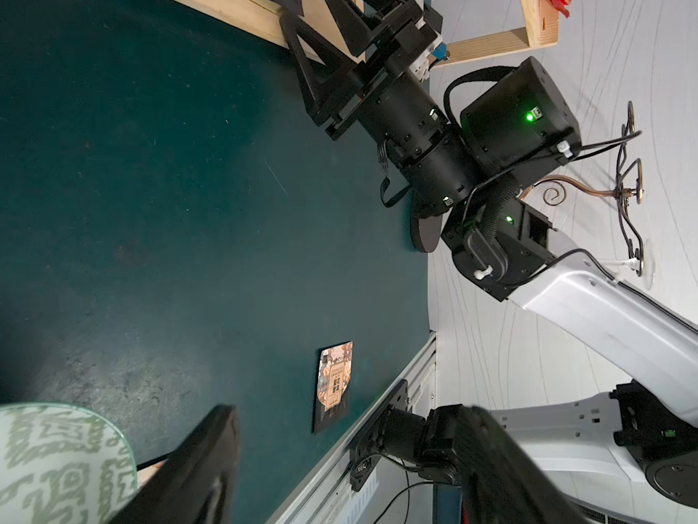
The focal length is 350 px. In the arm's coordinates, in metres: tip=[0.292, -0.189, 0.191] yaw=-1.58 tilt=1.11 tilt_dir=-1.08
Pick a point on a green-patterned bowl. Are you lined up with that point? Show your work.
Green-patterned bowl: at (17, 475)
Where the gripper would land if lowered vertically: (53, 327)
Error right in the image: about -0.019 m
Error up in the image: about -0.060 m
Image right, in the arm's axes = (cos(yaw), sin(yaw)) = (cos(-1.58), sin(-1.58)) = (-0.009, -1.000)
Image up, in the arm's axes = (-sin(yaw), cos(yaw)) = (1.000, -0.009)
Move = error right * image right + error up * image up = -0.019 * (-0.009, -1.000) + (-0.060) * (1.000, -0.009) = (-0.060, 0.020) m
Target = tip + move = (0.292, -0.189) + (-0.060, 0.020) = (0.232, -0.169) m
Distance to move = sqrt((-0.060)^2 + 0.020^2) = 0.063 m
Lined up (within 0.02 m)? 0.063 >= 0.02, so no
